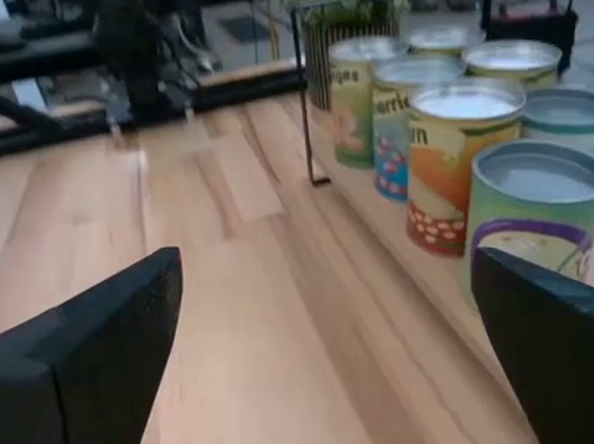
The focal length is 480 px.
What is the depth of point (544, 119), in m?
0.298
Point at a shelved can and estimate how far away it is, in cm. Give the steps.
Location: (357, 53)
Edge pixels: (336, 158), (371, 37)
Size in pixels = √((371 − 336)² + (158 − 37)²) = 126 px
Actual size ≈ 11.3 cm
Distance = focal length × actual size / size in pixels = 480 × 11.3 / 126 = 43.0 cm
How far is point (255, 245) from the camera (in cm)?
42.5
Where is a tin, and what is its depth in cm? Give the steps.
Location: (519, 60)
Edge pixels: (464, 52), (556, 69)
Size in pixels = √((556 − 464)² + (69 − 52)²) = 94 px
Actual size ≈ 6.5 cm
Distance = focal length × actual size / size in pixels = 480 × 6.5 / 94 = 33.2 cm
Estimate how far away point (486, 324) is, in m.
0.101
